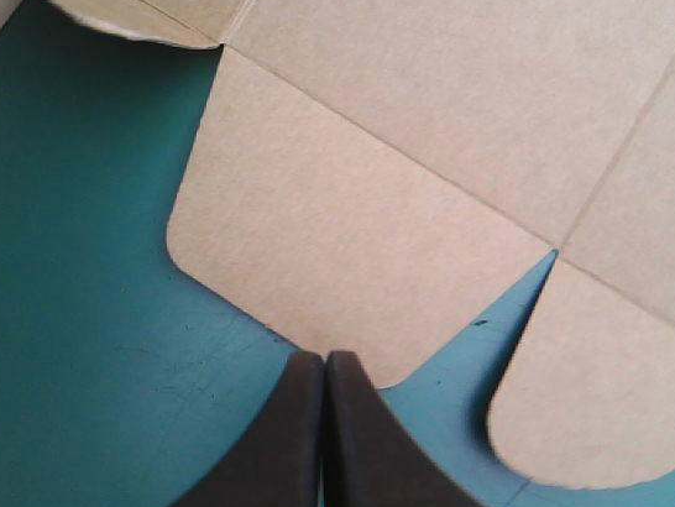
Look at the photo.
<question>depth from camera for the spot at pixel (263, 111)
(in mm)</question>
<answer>about 273 millimetres</answer>
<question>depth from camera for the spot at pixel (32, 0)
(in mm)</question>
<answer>about 289 millimetres</answer>
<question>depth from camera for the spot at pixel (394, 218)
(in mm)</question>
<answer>about 268 millimetres</answer>
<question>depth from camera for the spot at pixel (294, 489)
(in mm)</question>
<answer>about 74 millimetres</answer>
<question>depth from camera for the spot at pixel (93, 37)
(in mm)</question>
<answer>about 287 millimetres</answer>
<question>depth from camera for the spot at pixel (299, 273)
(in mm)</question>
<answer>about 264 millimetres</answer>
